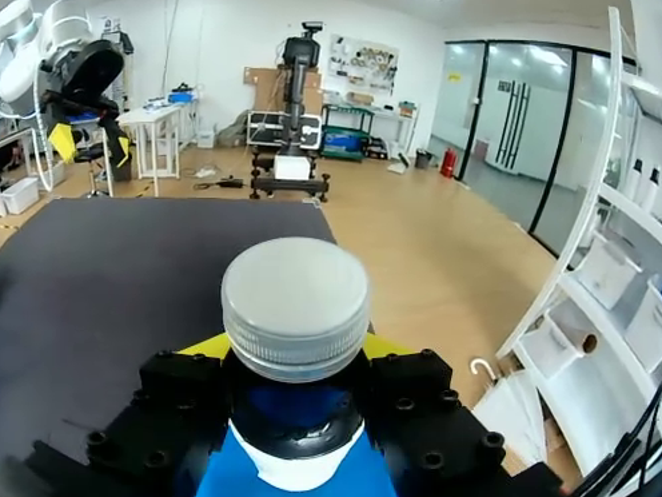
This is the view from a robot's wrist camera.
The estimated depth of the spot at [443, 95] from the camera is 4.1 metres.
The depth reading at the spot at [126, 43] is 2.2 metres.
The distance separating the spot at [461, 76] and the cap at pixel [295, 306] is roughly 5.0 metres.
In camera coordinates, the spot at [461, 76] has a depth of 3.6 metres.
